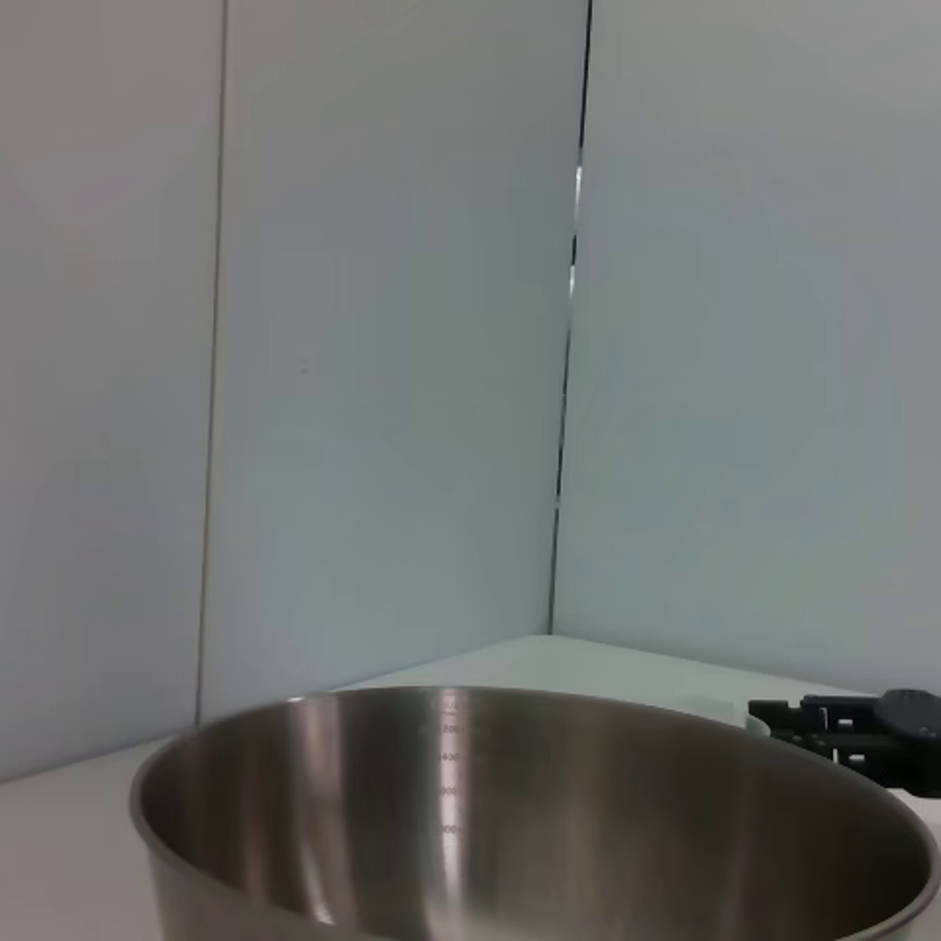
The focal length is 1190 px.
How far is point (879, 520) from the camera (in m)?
0.85
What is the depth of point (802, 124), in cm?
87.7
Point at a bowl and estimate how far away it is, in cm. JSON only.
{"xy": [526, 822], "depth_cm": 42.6}
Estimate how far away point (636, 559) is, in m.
0.96
